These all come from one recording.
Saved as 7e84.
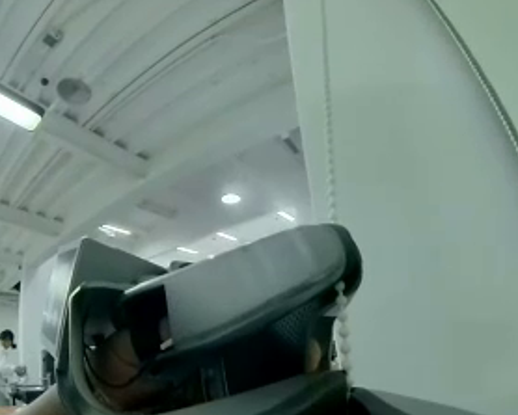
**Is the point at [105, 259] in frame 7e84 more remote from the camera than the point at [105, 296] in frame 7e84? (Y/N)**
Y

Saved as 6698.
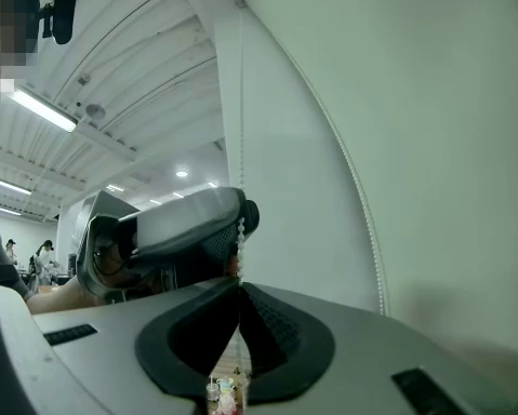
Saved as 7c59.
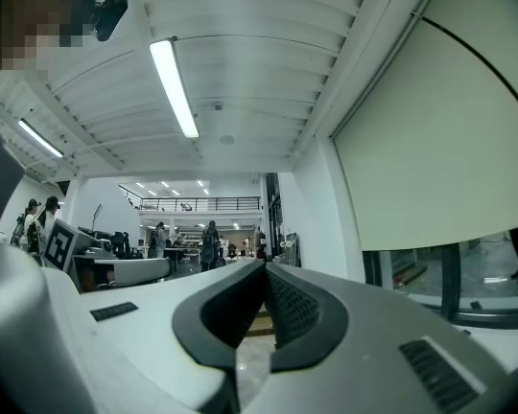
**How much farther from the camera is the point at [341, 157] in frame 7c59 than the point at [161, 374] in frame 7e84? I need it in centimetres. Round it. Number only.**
142

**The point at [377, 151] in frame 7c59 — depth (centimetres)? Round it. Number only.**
101

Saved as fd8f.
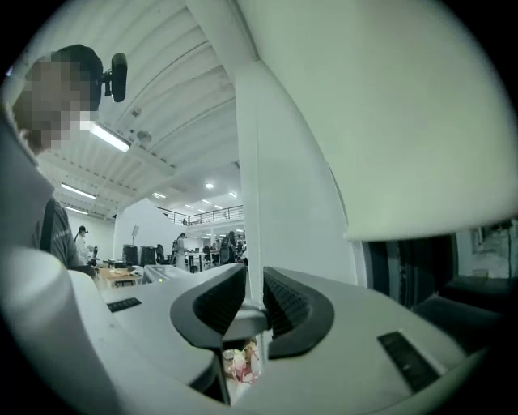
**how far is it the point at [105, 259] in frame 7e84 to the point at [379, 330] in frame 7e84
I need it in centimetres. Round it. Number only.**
21

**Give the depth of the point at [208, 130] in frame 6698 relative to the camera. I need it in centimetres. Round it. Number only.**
174

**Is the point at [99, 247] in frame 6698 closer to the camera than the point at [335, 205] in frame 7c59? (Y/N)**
Y

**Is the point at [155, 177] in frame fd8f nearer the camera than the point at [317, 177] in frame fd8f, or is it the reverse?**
point at [317, 177] in frame fd8f

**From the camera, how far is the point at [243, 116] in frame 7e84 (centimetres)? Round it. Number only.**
207

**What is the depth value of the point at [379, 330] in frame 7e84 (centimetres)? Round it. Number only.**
21

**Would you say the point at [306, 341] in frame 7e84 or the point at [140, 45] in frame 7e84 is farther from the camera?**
point at [140, 45] in frame 7e84

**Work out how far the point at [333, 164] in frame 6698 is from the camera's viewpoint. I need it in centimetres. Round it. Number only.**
26

